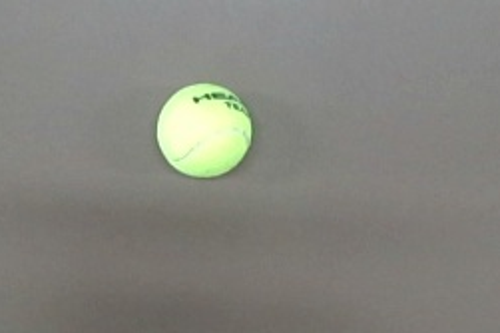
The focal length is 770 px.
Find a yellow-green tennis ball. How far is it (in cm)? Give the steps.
Location: (204, 118)
Opposite edges: (158, 130), (251, 130)
Apparent size = 251 - 158 = 93 px
Real size ≈ 6.4 cm
Depth = focal length * real size / apparent size = 770 * 6.4 / 93 = 53.0 cm
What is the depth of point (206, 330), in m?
0.603
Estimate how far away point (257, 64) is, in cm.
56.8
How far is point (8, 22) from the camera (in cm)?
56.4
